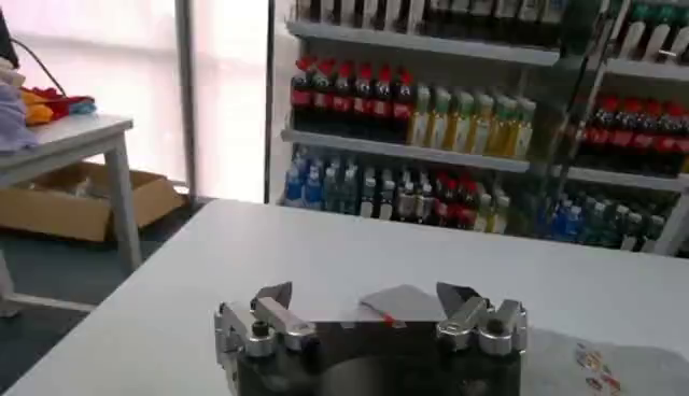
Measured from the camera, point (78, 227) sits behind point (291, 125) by 0.37 m.
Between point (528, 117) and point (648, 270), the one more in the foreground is point (648, 270).
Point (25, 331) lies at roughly 1.21 m from the camera.
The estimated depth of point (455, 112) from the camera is 1.25 m.
